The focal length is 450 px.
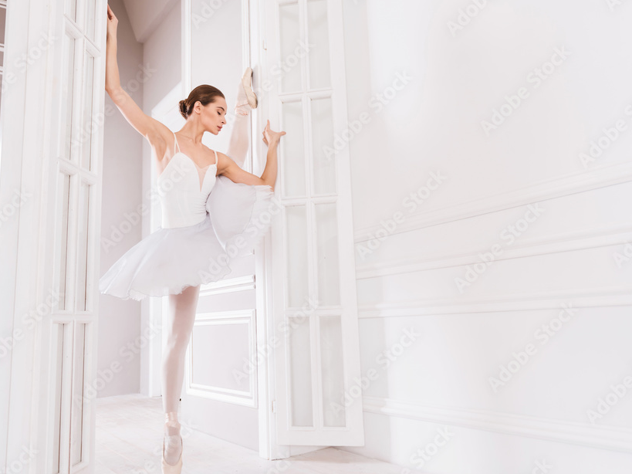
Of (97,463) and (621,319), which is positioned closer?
(621,319)

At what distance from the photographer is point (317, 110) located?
2.25 metres

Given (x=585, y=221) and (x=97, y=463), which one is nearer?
(x=585, y=221)

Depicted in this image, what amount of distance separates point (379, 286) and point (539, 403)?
0.77 metres

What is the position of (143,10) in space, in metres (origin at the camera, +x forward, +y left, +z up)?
(4.44, 1.68, 2.21)

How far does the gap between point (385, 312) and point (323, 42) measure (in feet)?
4.50

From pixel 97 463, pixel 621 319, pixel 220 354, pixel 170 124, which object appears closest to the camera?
pixel 621 319

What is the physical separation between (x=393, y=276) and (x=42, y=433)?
4.39ft

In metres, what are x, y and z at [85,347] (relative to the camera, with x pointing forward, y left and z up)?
(1.54, 0.78, -0.38)

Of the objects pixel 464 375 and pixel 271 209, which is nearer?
pixel 464 375

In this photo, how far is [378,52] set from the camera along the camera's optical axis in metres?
2.12

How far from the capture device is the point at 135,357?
4.18 m

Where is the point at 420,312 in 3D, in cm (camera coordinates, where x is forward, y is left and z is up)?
(182, -42, -30)

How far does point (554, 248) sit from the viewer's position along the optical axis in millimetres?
1423

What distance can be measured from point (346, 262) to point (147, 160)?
3052 mm

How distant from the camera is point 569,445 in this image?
1.35 m

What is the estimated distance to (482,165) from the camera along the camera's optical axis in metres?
1.65

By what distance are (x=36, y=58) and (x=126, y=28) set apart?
373 centimetres

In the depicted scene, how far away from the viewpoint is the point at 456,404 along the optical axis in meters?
1.67

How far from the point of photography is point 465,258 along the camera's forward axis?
166 cm

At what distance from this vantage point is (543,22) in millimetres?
1509

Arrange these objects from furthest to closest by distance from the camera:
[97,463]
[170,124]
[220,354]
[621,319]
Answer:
[170,124]
[220,354]
[97,463]
[621,319]

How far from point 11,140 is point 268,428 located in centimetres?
149
